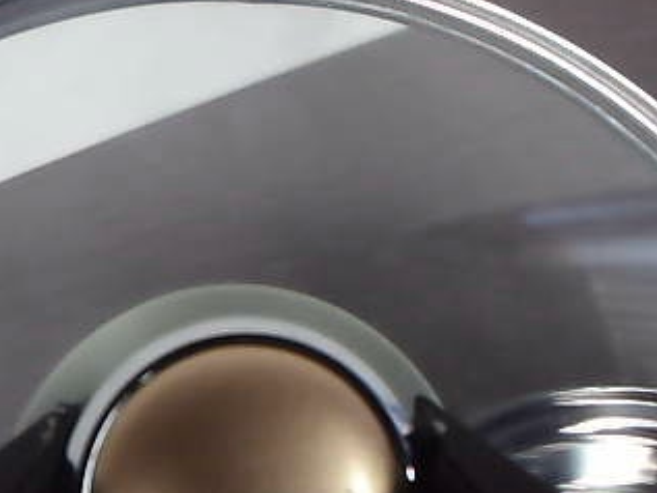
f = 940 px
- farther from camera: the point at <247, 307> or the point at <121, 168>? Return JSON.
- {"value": "point at <121, 168>"}
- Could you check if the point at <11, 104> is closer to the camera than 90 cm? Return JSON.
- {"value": true}
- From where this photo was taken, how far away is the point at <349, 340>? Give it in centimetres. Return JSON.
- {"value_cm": 12.1}
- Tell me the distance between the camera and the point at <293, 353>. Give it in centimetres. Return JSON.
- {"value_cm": 11.5}
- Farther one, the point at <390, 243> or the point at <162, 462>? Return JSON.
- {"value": "point at <390, 243>"}
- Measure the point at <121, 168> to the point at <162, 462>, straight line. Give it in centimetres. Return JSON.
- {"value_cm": 58.4}
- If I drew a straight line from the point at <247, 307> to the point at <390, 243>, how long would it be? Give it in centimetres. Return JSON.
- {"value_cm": 49.3}
